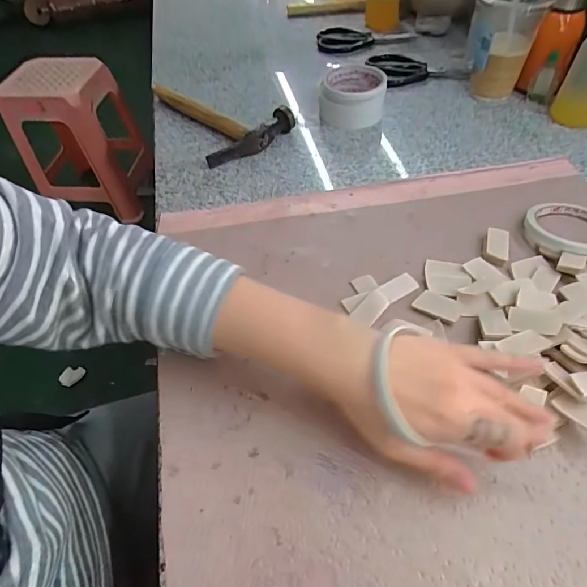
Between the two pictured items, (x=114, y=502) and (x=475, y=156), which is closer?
(x=114, y=502)

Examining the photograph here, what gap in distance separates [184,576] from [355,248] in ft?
1.10

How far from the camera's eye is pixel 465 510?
0.27 m

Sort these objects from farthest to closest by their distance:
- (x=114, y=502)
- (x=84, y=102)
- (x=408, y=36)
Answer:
1. (x=84, y=102)
2. (x=408, y=36)
3. (x=114, y=502)

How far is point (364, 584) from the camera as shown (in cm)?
24.4

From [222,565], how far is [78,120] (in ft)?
5.46

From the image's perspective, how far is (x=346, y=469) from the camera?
0.970 feet

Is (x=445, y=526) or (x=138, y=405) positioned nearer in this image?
(x=445, y=526)

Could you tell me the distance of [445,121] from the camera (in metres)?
0.60

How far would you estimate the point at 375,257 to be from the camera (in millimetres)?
436

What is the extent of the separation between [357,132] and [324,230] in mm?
211

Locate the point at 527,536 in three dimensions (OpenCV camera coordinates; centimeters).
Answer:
(16.2, 16.8, 25.5)

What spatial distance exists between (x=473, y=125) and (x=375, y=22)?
51.3cm

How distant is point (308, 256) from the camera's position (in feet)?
1.47

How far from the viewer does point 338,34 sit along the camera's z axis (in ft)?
2.85

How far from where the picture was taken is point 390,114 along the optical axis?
0.64 meters

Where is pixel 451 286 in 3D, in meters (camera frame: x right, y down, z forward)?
(0.156, -0.004, 0.396)

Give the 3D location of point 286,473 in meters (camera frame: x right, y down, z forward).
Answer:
(-0.005, 0.139, 0.300)

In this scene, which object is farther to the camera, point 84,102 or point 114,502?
point 84,102

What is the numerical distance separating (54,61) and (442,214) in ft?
5.93

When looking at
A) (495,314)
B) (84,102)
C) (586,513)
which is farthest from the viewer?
(84,102)

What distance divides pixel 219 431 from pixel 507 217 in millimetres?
383

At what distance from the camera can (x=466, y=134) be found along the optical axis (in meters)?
0.58
